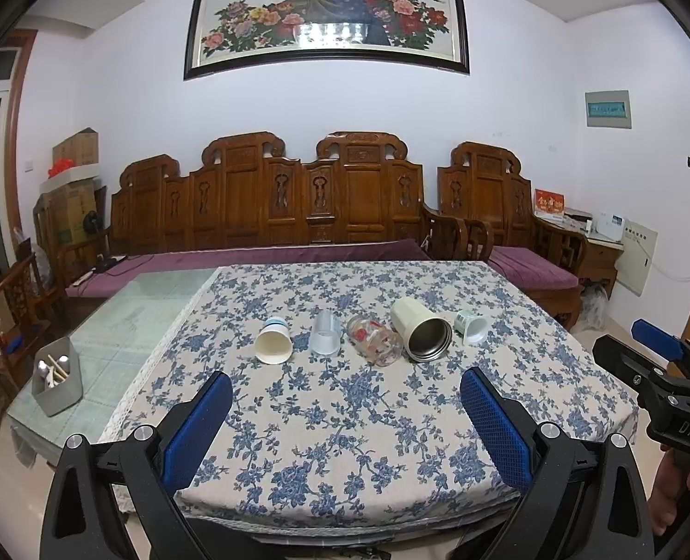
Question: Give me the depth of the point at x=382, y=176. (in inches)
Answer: ~61.0 in.

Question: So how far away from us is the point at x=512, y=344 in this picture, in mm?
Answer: ~531 mm.

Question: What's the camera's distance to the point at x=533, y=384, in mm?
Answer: ~413 mm.

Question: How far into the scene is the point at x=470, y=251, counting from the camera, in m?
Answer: ~1.128 m.

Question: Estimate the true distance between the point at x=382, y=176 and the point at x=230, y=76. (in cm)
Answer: ~115.5 cm.

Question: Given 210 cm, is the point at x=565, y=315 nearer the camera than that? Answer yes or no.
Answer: Yes.

